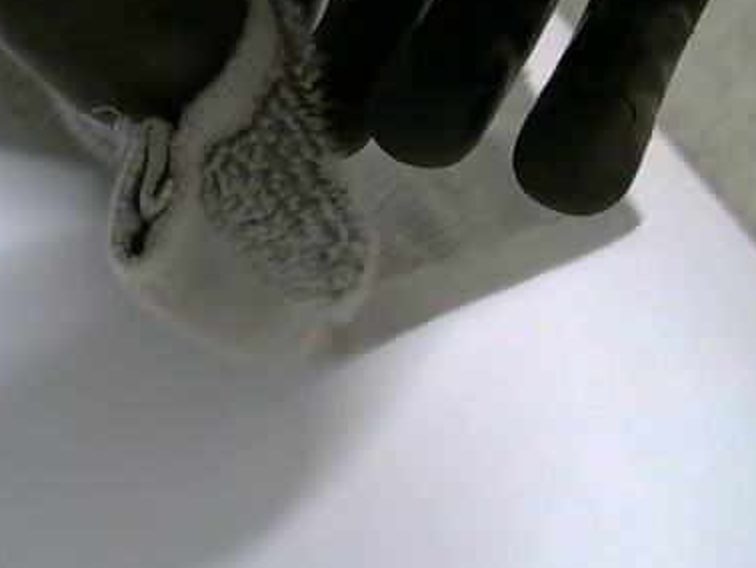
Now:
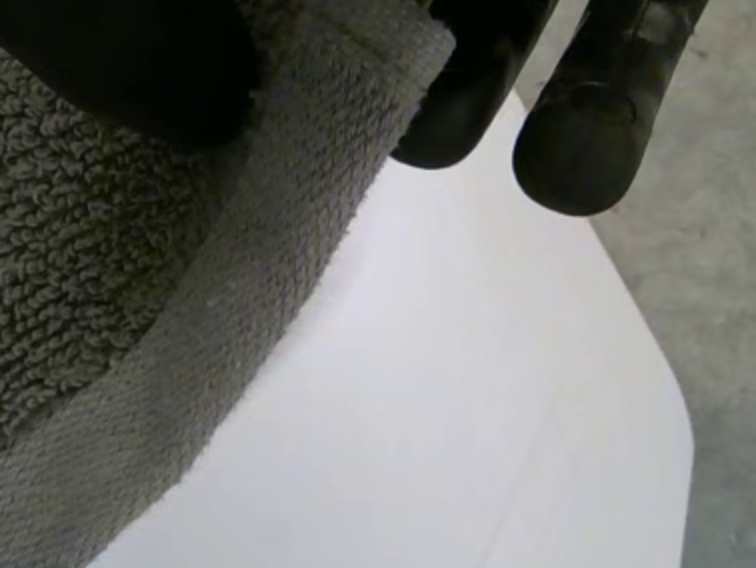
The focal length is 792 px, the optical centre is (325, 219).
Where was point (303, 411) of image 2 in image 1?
out of view
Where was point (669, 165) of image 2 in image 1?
out of view
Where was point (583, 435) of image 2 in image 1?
out of view
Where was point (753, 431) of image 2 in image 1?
out of view
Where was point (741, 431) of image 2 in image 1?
out of view
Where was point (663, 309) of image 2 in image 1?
out of view
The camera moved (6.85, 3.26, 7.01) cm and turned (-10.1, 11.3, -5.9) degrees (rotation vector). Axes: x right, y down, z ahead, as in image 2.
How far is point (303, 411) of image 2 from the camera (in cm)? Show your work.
In image 1: out of view, so can't triangulate
Depth: about 23.4 cm
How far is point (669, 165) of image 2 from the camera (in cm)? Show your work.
In image 1: out of view, so can't triangulate
Depth: about 50.4 cm
